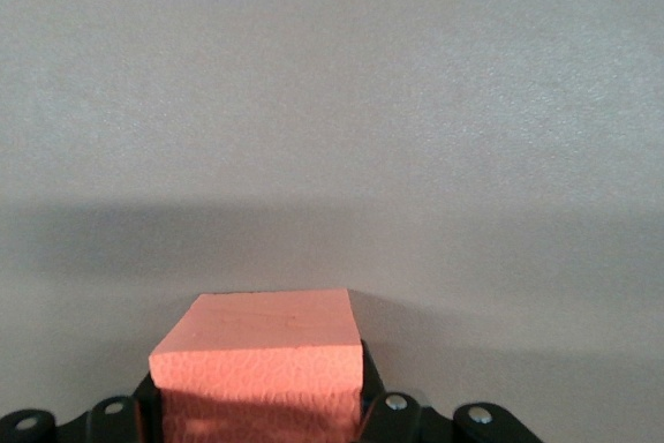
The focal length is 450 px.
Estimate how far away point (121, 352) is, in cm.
19.1
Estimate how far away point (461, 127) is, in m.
0.17
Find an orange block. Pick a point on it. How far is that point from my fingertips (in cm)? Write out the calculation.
Where the fingertips would meet: pixel (268, 358), depth: about 16.4 cm
Orange block: pixel (257, 372), depth: about 11.8 cm
Forward = object depth - fingertip depth = 11.8 - 16.4 = -4.6 cm
Right of the fingertips: about 0.0 cm
Down from the fingertips: about -1.3 cm
Straight-line distance = sqrt(forward^2 + right^2 + down^2) = sqrt((-4.6)^2 + 0.0^2 + (-1.3)^2) = 4.8 cm
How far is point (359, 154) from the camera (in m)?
0.17
